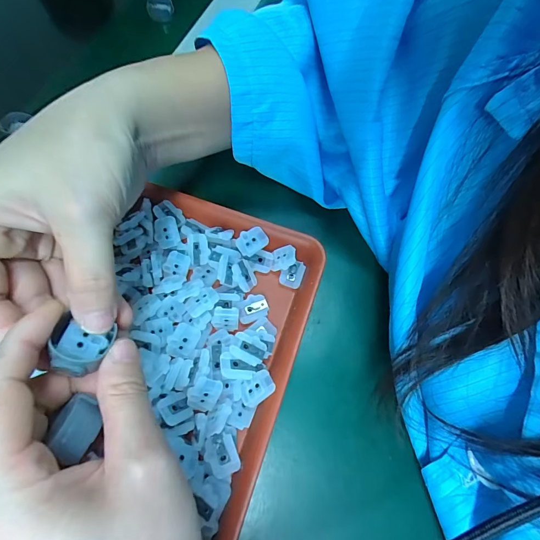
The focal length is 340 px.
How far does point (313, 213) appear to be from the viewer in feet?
0.92

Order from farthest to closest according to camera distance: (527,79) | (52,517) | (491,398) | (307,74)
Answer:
(307,74)
(491,398)
(527,79)
(52,517)

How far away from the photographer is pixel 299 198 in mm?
281

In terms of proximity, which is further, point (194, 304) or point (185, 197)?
point (185, 197)

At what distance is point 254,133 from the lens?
22.5cm

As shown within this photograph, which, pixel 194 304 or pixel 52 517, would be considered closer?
pixel 52 517

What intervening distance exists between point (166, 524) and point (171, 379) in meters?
0.09

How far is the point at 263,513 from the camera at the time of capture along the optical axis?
196 millimetres

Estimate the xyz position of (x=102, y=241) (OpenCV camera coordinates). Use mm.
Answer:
(-70, -12, 141)

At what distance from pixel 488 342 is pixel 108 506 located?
0.18m

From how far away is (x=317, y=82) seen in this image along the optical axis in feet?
0.79

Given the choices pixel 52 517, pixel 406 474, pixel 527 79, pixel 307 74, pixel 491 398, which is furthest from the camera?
pixel 307 74

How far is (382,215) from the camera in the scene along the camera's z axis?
24.5 cm

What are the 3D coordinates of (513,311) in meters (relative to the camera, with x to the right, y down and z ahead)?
(0.099, 0.017, 0.140)

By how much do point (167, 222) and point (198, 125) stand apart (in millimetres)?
71

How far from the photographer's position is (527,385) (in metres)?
0.17

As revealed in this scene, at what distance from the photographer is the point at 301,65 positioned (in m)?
0.23

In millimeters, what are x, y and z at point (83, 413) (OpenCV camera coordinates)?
(-75, 58, 138)

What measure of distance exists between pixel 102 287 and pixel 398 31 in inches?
8.04

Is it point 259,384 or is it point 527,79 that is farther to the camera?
point 259,384

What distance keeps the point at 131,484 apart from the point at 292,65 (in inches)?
9.38

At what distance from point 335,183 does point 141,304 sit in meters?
0.17

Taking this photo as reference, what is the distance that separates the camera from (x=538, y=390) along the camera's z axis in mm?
154
